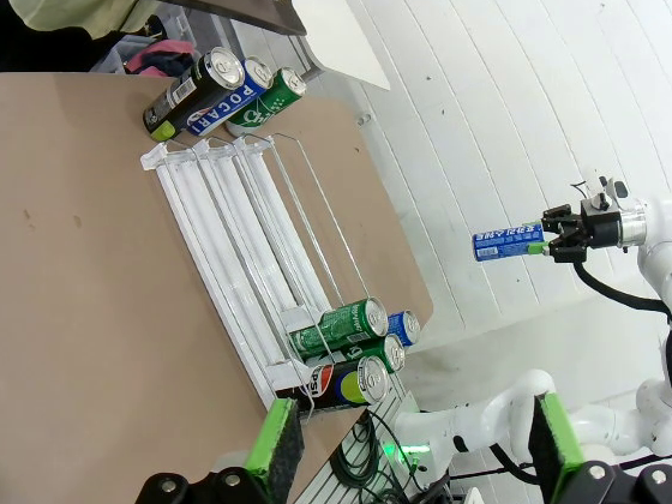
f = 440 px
[INFO] estimated depth of the point at (499, 0) (meters): 1.59
[INFO] further back: the point at (385, 205) or the point at (372, 143): point at (372, 143)
[INFO] extra camera distance the point at (508, 151) compared to the point at (191, 179) (meters): 1.23
[INFO] further back: the point at (450, 268) or the point at (589, 12): point at (450, 268)
